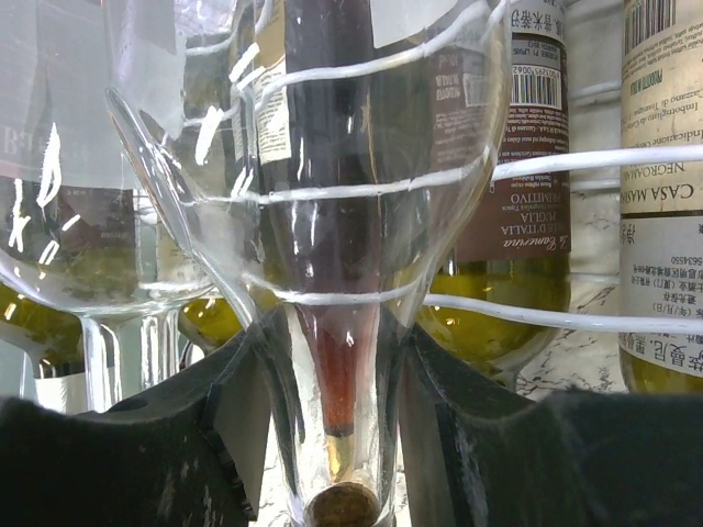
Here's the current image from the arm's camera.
If my eyes are on the wine bottle seen at [47, 334] and I'm where the camera is, should I glance left or right to spot the white label seen at [660, 247]?
(a) left
(b) right
(b) right
Facing the camera, which way do I nudge the wine bottle seen at [47, 334] so it gets nearer the white label seen at [660, 247], my right or left?
(a) left
(b) right
(a) left
Using the usual image convention with the origin at the top-left corner, which has a smaller row index: the wine bottle seen at [47, 334] or the white label seen at [660, 247]?
(a) the wine bottle
(b) the white label
(b) the white label
Towing the wine bottle seen at [47, 334] and the white label seen at [660, 247] away from the lens together, is the white label seen at [660, 247] the trailing one?
(a) no
(b) yes
(b) yes
Does reaching the white label seen at [660, 247] with the camera take a longer move than reaching the wine bottle seen at [47, 334]?
(a) no
(b) yes
(a) no
